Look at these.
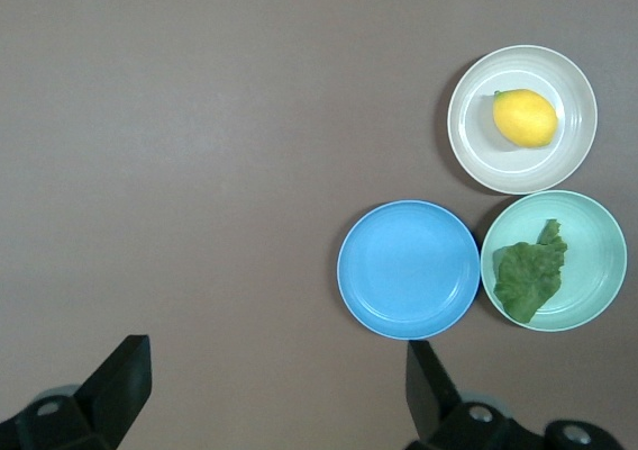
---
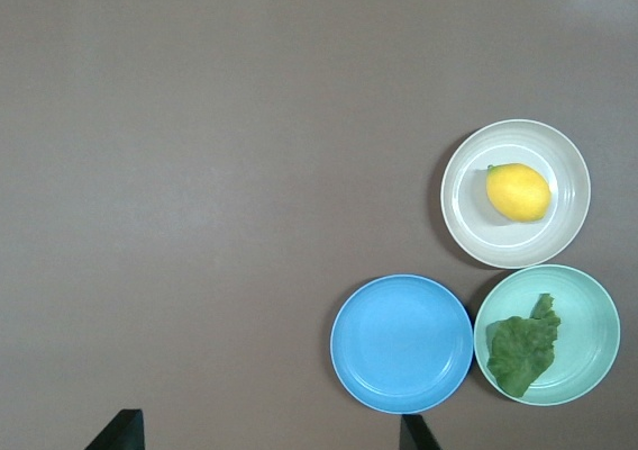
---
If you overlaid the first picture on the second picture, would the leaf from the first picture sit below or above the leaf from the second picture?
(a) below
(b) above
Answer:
(b)
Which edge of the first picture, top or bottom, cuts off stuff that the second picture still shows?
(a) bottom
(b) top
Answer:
(b)
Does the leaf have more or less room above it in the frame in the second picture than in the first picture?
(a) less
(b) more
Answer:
(b)
